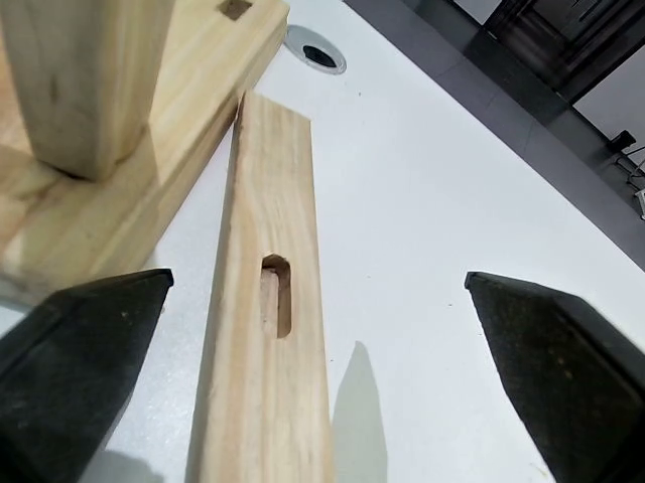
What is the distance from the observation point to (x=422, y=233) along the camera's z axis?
7.72 inches

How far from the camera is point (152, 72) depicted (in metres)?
0.09

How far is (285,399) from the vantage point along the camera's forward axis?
8.7 cm

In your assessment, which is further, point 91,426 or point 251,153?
point 251,153

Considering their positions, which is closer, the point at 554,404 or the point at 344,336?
the point at 554,404

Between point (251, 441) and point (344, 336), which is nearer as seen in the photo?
point (251, 441)

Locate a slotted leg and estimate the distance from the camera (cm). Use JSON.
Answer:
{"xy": [264, 332], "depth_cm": 9.7}

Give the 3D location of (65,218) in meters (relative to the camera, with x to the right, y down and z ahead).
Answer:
(-0.074, -0.012, 0.088)

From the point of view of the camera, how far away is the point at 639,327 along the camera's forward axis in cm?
27.0

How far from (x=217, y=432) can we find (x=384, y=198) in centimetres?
16.0

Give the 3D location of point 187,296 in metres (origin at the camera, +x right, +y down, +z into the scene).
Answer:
(-0.049, 0.014, 0.114)

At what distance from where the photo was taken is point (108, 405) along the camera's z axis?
0.224 ft

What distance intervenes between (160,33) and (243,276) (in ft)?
0.24

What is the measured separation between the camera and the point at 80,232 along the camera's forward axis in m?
0.09

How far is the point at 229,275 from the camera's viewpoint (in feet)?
0.33

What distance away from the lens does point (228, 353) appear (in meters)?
0.09

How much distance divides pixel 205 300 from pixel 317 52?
0.781 ft

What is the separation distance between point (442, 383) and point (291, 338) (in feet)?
0.29
